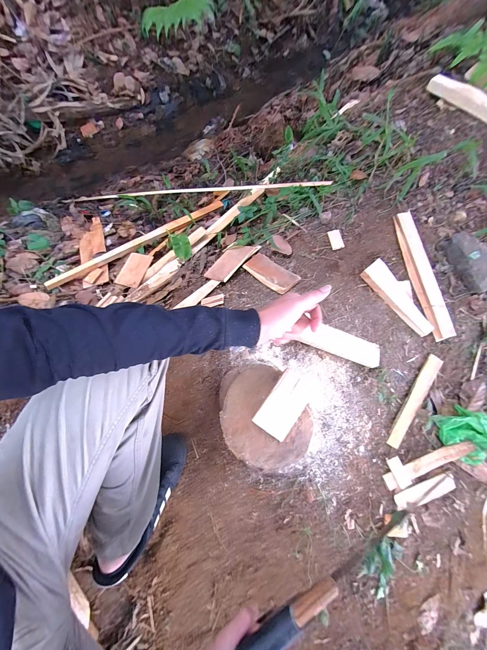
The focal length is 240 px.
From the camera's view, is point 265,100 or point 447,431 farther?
point 265,100

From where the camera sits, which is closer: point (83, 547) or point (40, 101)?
point (83, 547)

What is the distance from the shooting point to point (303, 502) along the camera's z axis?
1.946 ft

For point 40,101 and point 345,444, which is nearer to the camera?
point 345,444

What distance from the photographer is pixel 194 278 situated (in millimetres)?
867

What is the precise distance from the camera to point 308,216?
2.846ft

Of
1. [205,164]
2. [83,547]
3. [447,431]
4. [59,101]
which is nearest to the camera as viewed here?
[83,547]

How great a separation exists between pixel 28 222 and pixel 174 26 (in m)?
1.696

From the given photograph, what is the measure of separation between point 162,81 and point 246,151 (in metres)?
1.174

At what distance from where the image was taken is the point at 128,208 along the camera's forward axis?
1.192 metres

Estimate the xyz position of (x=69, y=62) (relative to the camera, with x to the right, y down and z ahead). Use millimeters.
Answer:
(-1175, -1778, 1630)

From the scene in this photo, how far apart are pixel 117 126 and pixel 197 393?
2.121 meters

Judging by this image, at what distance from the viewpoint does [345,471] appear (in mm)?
617

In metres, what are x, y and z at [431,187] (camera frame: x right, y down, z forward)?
(0.599, -0.439, 0.767)

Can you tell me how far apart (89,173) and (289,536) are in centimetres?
211.3

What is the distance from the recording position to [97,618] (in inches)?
20.06

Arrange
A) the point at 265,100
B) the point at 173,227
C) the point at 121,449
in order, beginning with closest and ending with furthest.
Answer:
the point at 121,449
the point at 173,227
the point at 265,100

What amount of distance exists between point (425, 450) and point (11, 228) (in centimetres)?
178.3

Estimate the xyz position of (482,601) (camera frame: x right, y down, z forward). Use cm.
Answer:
(69.0, 79.6, 69.4)

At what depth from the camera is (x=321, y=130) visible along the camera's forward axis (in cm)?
89.5

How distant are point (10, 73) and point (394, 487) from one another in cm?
299.0

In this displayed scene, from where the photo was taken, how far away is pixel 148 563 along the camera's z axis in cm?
53.4

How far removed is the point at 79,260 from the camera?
1.018 metres
